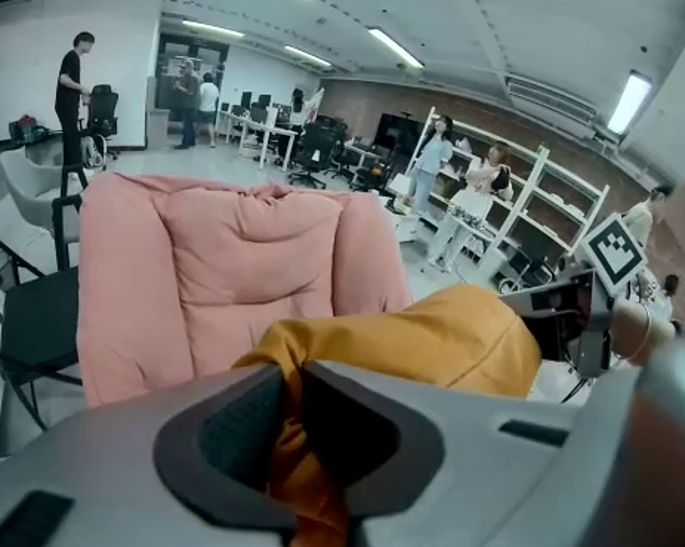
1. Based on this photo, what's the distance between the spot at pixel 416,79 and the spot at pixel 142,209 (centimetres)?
It's about 556.3 centimetres.
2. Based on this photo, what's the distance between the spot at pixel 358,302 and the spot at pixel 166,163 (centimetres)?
It's about 366.4 centimetres.
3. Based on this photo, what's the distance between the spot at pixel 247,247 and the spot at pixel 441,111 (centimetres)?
It's about 502.3 centimetres.
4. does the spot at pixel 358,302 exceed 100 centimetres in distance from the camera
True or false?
False
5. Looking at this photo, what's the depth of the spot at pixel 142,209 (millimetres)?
Somewhere near 241 millimetres.
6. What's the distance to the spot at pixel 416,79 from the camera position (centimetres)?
The camera is 371.4 centimetres from the spot at pixel 416,79.
